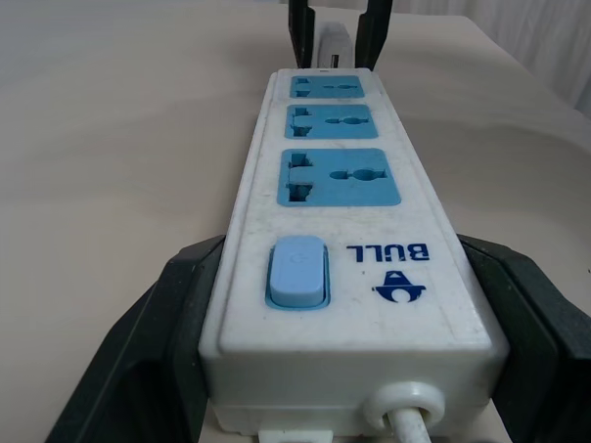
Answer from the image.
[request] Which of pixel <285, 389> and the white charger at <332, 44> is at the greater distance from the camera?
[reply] the white charger at <332, 44>
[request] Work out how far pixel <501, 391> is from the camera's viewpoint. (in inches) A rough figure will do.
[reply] 3 in
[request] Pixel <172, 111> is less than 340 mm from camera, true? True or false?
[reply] true
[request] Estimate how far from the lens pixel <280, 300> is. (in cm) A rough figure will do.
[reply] 7 cm
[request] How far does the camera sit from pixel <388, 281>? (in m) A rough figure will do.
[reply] 0.08 m
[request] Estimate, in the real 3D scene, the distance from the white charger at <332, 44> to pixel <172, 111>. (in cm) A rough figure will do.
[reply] 11 cm
